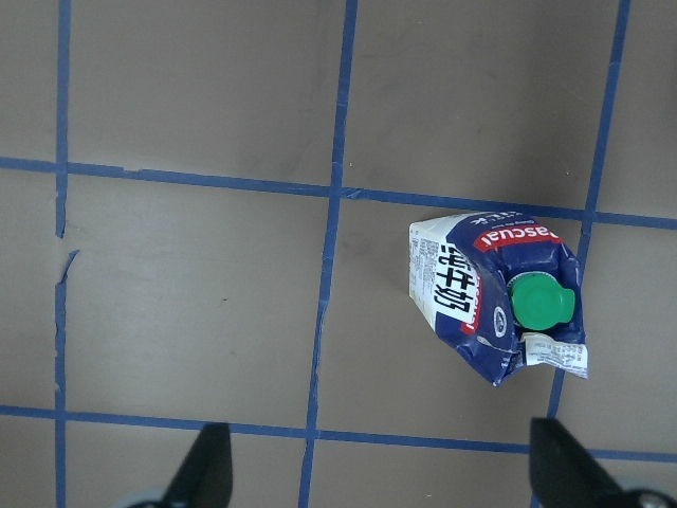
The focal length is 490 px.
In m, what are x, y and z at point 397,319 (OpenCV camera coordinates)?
(0.050, 0.066, 0.470)

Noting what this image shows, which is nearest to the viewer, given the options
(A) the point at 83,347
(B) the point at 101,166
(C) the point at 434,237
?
(C) the point at 434,237

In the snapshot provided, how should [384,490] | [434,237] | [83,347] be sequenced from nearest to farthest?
1. [434,237]
2. [83,347]
3. [384,490]

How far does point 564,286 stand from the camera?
11.00 inches

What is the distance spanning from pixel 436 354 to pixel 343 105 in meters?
0.251

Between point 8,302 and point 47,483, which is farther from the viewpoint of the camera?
point 47,483

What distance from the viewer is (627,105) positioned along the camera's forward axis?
0.440m

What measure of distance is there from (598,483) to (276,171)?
374 millimetres

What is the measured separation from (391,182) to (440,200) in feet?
0.158

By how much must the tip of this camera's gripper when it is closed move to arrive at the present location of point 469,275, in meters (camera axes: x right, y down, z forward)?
(0.072, -0.043, 0.167)

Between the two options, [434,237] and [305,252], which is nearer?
[434,237]

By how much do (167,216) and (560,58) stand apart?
37.9 cm

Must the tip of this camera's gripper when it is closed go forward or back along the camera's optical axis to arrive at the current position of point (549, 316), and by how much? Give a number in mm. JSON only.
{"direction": "forward", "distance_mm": 113}

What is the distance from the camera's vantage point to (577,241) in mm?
461

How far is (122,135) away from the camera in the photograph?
43.4 cm

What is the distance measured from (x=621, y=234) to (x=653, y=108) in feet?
0.383

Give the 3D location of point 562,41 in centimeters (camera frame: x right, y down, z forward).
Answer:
(19.1, -18.4, 42.9)

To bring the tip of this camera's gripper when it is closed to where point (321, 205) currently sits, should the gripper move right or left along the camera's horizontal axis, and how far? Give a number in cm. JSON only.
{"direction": "left", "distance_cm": 3.3}

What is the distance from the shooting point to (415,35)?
1.395 ft

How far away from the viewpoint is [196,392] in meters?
0.477

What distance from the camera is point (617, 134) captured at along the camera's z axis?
44.5cm

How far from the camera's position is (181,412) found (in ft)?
1.575

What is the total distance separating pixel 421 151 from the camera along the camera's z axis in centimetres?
44.3

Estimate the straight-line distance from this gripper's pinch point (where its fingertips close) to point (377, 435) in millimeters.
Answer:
354

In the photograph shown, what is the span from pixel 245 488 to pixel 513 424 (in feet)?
0.914

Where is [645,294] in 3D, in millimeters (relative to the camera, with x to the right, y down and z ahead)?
(291, 43, 472)

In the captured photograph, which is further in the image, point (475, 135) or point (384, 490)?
point (384, 490)
